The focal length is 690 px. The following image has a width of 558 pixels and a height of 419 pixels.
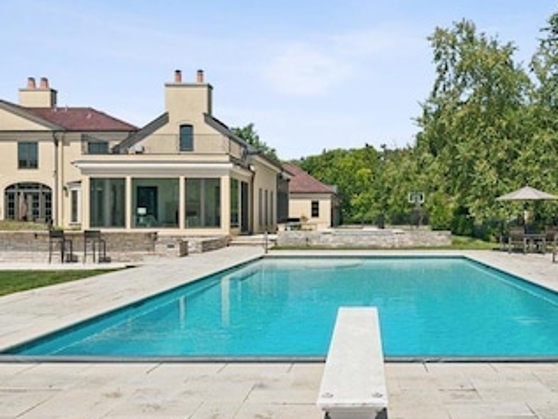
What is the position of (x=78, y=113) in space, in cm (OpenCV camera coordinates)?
(-1129, -549, 4136)

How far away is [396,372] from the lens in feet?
20.3

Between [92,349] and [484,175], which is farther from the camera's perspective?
[484,175]

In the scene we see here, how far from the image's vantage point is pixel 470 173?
32.0 metres

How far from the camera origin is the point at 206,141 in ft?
99.1

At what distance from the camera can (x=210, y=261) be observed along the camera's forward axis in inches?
821

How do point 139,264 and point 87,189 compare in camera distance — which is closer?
point 139,264

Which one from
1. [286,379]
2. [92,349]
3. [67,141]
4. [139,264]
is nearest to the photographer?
[286,379]

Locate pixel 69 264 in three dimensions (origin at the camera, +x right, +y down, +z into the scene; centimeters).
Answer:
(-583, 157, 2047)

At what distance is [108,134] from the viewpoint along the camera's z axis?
37.8 metres

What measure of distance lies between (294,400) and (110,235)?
717 inches

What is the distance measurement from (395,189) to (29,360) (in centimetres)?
3983

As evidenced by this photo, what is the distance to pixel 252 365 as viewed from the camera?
6677mm

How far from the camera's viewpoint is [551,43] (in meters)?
30.9

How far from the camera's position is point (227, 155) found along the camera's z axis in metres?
29.5

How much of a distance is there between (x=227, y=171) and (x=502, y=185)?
40.1 feet

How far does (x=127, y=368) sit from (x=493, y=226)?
26.9 meters

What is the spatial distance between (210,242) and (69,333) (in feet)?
56.0

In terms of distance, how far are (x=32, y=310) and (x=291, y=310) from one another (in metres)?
4.22

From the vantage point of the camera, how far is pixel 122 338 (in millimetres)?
9599

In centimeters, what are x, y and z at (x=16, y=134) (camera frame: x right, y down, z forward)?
(-1334, -386, 3781)

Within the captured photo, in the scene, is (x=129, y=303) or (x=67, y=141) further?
(x=67, y=141)

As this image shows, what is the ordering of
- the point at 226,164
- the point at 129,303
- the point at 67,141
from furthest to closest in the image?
the point at 67,141
the point at 226,164
the point at 129,303
